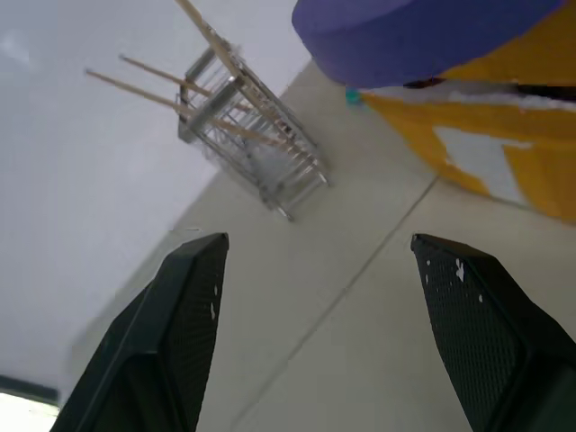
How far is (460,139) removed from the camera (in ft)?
0.67

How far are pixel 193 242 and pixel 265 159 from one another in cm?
31.5

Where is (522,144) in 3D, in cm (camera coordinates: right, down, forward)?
(11.4, -3.6, 17.1)

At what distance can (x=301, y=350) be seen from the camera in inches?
11.49

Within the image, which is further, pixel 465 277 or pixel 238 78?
pixel 238 78

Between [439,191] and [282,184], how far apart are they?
177 millimetres

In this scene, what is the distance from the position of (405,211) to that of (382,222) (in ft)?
0.07

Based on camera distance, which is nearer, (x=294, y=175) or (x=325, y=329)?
(x=325, y=329)

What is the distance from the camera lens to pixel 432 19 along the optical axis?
0.296 feet

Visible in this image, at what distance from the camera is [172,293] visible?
0.215 feet

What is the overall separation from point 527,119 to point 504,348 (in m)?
0.13

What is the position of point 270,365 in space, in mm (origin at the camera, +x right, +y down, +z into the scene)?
(-15, 126, 299)

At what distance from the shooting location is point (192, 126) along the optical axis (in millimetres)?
320

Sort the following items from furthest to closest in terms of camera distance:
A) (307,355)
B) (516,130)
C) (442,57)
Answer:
(307,355) → (516,130) → (442,57)

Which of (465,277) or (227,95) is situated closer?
(465,277)

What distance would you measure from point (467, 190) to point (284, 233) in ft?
0.62

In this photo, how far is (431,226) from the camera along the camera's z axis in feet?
0.92

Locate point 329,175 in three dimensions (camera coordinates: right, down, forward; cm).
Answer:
(4.7, -4.7, 40.8)

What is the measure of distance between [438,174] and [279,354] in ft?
0.68

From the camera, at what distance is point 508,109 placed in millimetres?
155

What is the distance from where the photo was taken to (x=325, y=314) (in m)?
0.30

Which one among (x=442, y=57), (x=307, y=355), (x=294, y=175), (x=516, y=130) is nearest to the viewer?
(x=442, y=57)

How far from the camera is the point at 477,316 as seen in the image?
6.9cm
